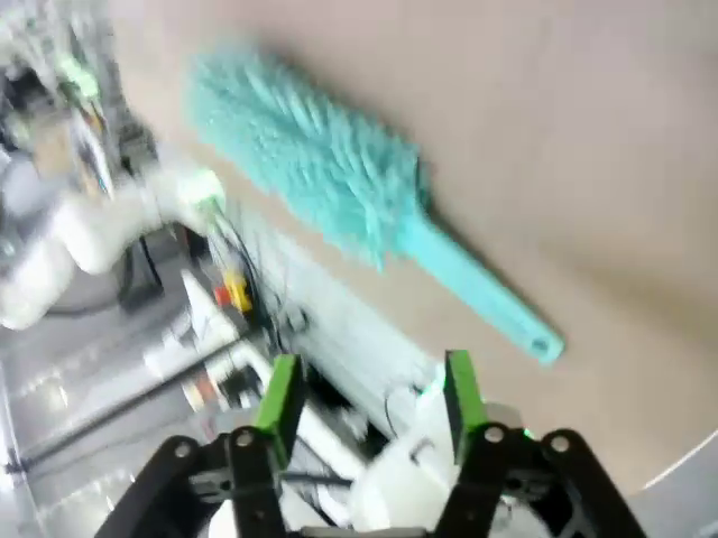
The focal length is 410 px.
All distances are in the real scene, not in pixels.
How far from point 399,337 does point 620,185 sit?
1.647 feet

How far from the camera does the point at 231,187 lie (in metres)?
0.560

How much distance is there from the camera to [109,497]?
2311 mm

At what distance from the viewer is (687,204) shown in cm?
15.8

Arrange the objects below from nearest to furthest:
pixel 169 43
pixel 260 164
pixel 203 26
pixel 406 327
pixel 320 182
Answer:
pixel 320 182, pixel 260 164, pixel 406 327, pixel 203 26, pixel 169 43

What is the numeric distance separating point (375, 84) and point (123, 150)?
2.394 metres

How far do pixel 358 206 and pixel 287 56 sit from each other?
0.169m

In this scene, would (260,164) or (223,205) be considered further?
(223,205)

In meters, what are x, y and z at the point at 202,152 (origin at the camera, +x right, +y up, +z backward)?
(-0.249, 0.196, -0.588)

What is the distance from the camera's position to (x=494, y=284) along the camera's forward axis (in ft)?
0.907

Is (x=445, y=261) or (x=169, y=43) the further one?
(x=169, y=43)

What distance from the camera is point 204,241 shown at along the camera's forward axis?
2352mm

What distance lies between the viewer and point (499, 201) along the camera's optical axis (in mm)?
252

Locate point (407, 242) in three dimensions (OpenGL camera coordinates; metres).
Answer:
(0.038, 0.027, -0.314)

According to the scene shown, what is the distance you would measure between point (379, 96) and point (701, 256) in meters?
0.245

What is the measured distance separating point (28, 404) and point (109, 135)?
2599 millimetres

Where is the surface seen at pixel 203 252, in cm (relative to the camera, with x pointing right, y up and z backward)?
(-96.9, 14.8, -238.6)

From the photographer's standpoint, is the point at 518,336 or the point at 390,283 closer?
the point at 518,336

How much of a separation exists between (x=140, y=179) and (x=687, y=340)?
38.68 inches

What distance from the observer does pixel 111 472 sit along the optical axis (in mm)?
2472

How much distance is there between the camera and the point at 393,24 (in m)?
0.243

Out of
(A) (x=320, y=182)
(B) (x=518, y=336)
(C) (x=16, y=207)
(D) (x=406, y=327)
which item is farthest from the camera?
(C) (x=16, y=207)

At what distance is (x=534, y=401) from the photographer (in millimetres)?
300
